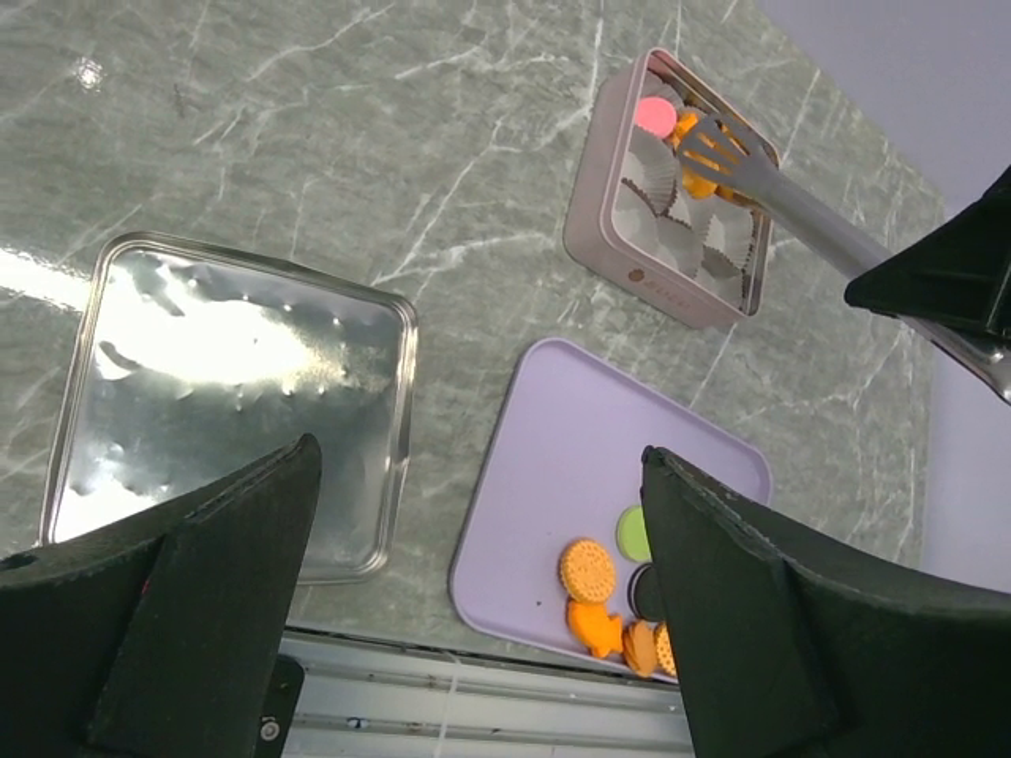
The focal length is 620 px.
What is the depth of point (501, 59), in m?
0.484
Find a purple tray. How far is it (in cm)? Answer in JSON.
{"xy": [563, 469], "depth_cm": 47.7}
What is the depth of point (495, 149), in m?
0.474
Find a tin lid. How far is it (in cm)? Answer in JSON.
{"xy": [215, 354], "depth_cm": 35.4}
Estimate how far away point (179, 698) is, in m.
0.087
